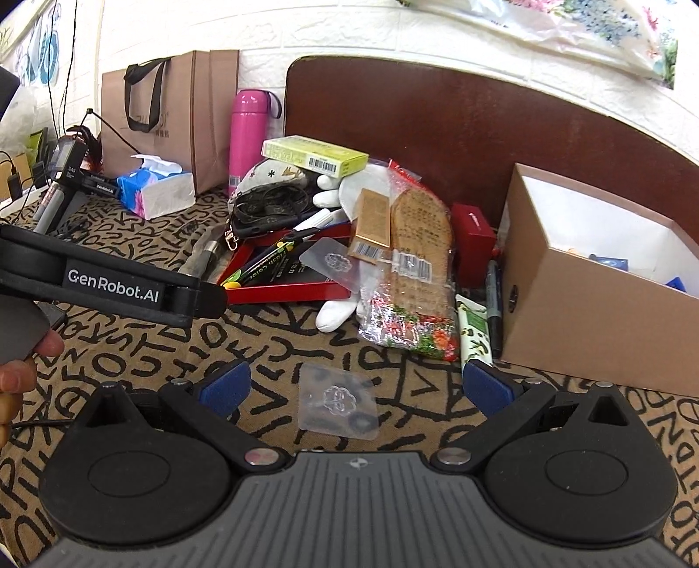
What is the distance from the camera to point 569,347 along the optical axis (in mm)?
238

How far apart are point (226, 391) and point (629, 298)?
0.898 feet

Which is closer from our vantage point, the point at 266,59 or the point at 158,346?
the point at 158,346

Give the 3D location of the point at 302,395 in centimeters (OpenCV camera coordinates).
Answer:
(-4.0, 8.1, 22.3)

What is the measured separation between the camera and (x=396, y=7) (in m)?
0.36

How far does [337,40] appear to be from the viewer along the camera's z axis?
418 mm

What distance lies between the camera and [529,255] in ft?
0.81

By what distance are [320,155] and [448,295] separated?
0.22m

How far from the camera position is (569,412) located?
0.250 feet

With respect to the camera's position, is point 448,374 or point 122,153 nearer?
point 448,374

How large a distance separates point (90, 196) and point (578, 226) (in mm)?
938

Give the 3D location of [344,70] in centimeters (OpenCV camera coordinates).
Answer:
(-2.2, -33.1, 43.0)

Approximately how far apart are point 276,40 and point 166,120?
24.3 cm

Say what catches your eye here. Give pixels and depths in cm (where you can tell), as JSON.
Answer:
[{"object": "small clear plastic packet", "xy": [339, 402]}, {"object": "brown paper bag", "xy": [175, 118], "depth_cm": 45.0}, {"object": "pink steel flask", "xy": [247, 136], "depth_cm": 48.7}]

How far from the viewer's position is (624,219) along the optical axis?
14.72 inches

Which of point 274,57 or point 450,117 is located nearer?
point 450,117

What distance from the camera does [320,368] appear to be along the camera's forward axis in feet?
0.80

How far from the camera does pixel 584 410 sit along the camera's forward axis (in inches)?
2.62
